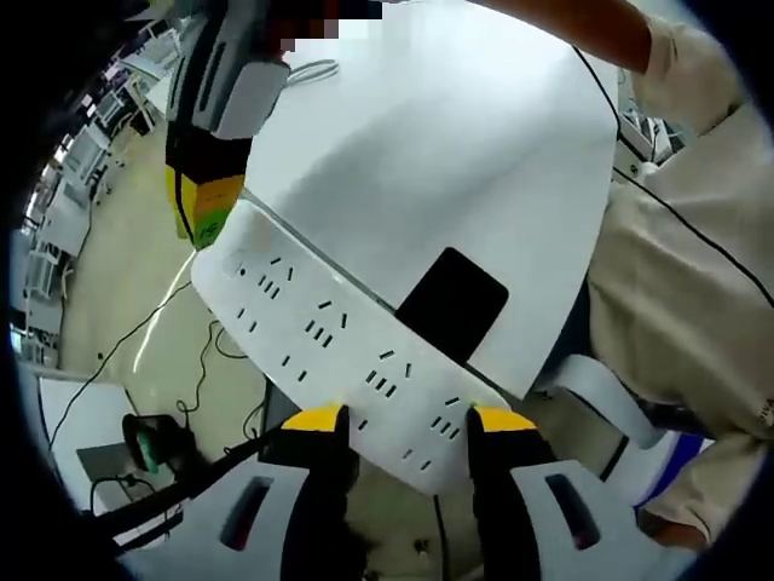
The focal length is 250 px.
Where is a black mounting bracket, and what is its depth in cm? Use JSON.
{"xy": [454, 303], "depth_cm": 14.6}
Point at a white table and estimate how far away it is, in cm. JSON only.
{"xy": [448, 133], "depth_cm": 18.1}
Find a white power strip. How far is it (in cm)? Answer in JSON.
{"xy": [333, 333], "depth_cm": 12.7}
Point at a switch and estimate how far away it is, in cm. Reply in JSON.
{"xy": [236, 260], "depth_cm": 13.5}
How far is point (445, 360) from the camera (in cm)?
12.9
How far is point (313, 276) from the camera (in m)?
0.13
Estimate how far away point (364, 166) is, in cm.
16.8
